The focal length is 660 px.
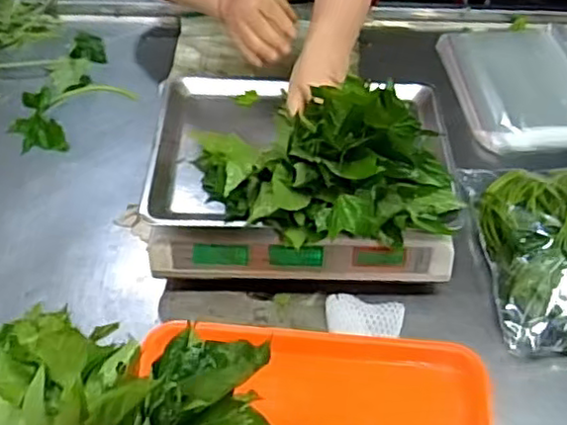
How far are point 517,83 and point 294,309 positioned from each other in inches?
19.11

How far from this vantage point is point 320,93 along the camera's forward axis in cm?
63.3

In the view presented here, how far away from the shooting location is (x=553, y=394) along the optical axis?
66.0cm

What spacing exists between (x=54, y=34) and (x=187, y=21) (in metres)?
0.209

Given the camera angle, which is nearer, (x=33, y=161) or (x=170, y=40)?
(x=33, y=161)

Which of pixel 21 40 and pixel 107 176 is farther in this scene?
pixel 21 40

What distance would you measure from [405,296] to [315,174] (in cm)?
23.0

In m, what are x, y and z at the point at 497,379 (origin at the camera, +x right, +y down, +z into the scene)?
(0.224, 0.175, 0.675)

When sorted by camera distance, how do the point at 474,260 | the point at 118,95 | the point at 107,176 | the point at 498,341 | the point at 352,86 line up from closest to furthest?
1. the point at 352,86
2. the point at 498,341
3. the point at 474,260
4. the point at 107,176
5. the point at 118,95

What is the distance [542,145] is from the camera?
2.814 ft

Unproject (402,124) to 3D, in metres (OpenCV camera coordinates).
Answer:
(0.118, -0.088, 0.649)

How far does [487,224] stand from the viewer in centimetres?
76.7

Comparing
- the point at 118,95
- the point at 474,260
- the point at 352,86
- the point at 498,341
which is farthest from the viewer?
the point at 118,95

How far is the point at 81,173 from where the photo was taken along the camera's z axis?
890mm

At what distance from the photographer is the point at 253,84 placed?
811mm

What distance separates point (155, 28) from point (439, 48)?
0.443 metres

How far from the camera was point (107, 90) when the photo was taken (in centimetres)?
98.3

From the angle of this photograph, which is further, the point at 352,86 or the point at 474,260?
the point at 474,260

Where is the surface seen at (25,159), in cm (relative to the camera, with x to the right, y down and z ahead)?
(-34.1, -7.0, 90.7)

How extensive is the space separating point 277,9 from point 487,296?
1.337ft

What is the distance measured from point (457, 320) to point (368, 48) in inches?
18.52

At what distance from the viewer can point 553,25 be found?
3.255ft

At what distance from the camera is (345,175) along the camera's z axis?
0.629m
